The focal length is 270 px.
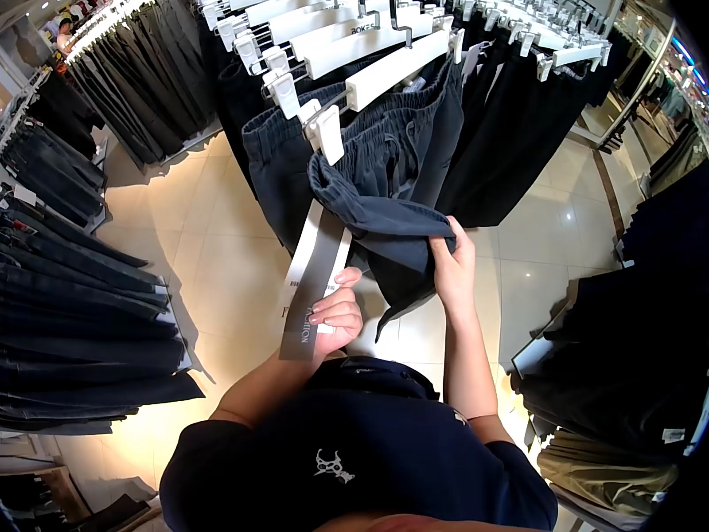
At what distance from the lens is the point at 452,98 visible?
36.1cm

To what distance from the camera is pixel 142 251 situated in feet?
4.90

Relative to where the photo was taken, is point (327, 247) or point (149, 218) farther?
point (149, 218)

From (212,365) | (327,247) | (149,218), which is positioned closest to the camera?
(327,247)

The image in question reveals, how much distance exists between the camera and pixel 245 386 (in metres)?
0.33

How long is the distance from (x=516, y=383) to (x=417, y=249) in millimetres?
1376

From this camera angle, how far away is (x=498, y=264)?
1.43 m

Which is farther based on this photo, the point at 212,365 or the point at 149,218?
the point at 149,218

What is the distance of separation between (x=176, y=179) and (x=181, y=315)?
3.301ft

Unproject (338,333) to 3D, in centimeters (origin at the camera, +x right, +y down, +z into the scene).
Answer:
(-1.9, 8.3, 32.7)

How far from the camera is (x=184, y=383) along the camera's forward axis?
1.07m

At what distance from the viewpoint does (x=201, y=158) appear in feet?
5.28

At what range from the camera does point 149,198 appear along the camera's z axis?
159.2cm

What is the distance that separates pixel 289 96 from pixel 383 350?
1.26 metres

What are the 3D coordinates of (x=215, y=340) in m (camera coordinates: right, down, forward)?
(-0.758, 0.426, 1.331)

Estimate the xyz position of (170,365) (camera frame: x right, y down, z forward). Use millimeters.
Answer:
(-997, 574, 1181)

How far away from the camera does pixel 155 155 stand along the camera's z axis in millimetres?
1392

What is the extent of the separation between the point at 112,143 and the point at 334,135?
9.764 feet

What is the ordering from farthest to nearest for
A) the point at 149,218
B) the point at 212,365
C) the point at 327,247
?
the point at 149,218
the point at 212,365
the point at 327,247

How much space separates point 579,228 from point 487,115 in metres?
1.63

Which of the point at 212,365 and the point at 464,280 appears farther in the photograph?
the point at 212,365

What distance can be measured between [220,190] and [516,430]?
2.37m

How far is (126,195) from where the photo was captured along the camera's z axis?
62.52 inches
